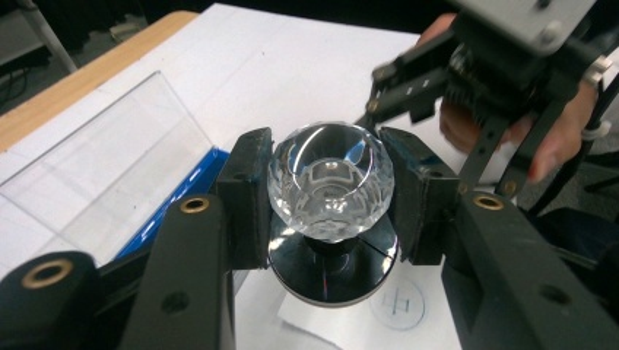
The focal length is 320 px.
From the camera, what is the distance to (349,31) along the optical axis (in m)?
0.493

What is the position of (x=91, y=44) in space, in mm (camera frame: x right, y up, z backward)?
(-1302, 781, -1870)

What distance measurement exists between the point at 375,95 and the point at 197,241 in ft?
0.578

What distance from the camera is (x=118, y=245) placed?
0.847ft

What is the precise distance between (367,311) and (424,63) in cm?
17.1

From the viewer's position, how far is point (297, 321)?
21.6 cm

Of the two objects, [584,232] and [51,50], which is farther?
[51,50]

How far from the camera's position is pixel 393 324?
8.44 inches

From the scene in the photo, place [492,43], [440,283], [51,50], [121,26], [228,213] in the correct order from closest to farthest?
[228,213] → [492,43] → [440,283] → [51,50] → [121,26]

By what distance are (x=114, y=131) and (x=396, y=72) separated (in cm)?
21.1

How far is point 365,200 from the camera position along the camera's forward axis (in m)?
0.089

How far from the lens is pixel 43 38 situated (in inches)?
55.41

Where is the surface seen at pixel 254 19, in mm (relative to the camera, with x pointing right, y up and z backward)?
(-93, 262, -530)

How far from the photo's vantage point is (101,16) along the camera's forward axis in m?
1.899

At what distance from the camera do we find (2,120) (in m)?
0.400

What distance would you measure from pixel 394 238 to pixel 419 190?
0.041 metres

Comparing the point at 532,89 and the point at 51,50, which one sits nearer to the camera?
the point at 532,89

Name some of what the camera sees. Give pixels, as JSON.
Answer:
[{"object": "crystal stamp", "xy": [330, 180]}]
